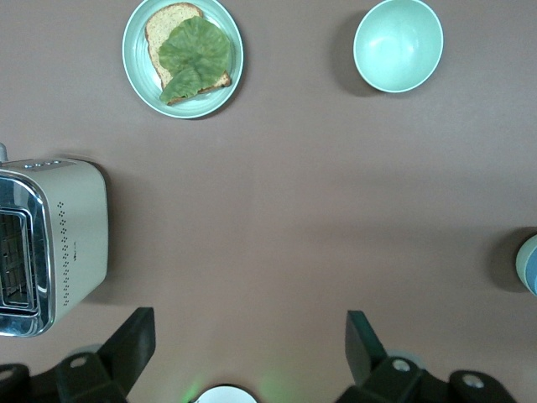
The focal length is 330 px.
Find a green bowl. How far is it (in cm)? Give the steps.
Location: (399, 37)
Edge pixels: (354, 46), (442, 46)
Apparent size = 442 - 354 = 88 px
True size ≈ 13.2 cm
Depth = focal length * true size / apparent size = 330 * 13.2 / 88 = 49.5 cm
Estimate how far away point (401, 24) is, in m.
0.511
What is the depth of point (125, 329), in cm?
12.7
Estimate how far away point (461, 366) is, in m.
0.677
